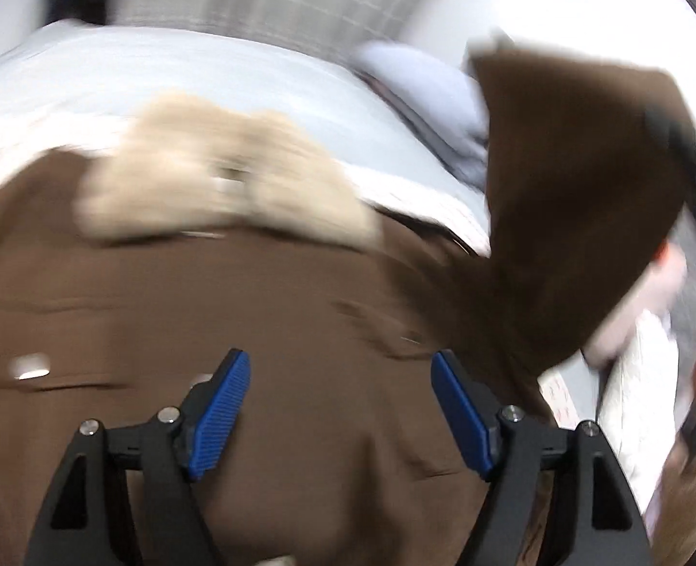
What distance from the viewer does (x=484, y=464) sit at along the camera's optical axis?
0.203 feet

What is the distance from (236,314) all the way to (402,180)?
1.320 feet

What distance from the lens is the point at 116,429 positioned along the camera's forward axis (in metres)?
0.061

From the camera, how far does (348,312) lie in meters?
0.215

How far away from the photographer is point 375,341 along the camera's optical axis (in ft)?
0.691

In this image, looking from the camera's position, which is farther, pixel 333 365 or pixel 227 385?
pixel 333 365

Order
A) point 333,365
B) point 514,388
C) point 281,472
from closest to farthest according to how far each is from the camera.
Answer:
point 281,472
point 333,365
point 514,388

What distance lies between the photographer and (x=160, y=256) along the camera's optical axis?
16.2 cm

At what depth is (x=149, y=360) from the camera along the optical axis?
0.124 metres

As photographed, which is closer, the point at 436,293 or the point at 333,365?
the point at 333,365

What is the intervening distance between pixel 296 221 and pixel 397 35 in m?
2.047

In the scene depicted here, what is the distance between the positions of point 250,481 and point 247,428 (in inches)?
1.10

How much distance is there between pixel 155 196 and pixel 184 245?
0.050m

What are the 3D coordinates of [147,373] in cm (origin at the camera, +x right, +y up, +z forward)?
(-10.0, -4.5, 12.0)

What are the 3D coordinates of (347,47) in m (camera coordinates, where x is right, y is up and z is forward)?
(0.003, 1.534, 1.501)

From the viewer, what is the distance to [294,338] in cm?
17.9

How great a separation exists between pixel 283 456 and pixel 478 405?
0.102 m

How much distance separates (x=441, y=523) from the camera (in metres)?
0.140

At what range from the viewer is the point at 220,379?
8.9 cm

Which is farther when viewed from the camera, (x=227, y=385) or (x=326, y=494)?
(x=326, y=494)

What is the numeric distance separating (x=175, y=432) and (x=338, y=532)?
116mm

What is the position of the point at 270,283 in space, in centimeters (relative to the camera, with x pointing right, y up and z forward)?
(-5.2, 0.0, 19.7)

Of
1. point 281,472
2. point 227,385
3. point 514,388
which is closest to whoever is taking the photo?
point 227,385
